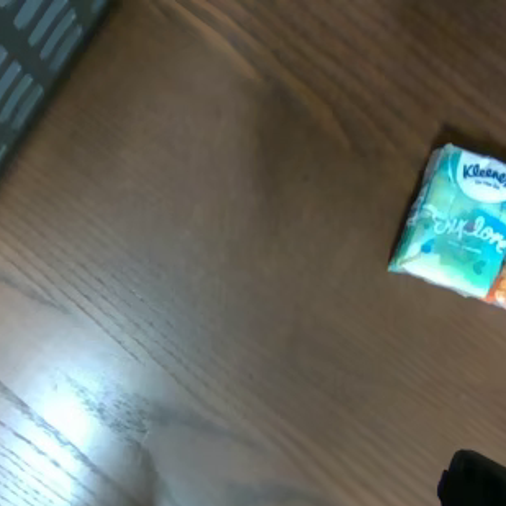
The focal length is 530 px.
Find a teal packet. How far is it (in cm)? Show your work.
Location: (467, 207)
Edges: (440, 283), (486, 157)
Size in pixels = √((486 − 440)² + (283 − 157)²) = 134 px
Actual size ≈ 7.2 cm
Distance = focal length × actual size ÷ size in pixels = 530 × 7.2 ÷ 134 = 28.5 cm
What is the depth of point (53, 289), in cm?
33.5
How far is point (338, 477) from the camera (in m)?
0.336
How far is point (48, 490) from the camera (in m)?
0.348
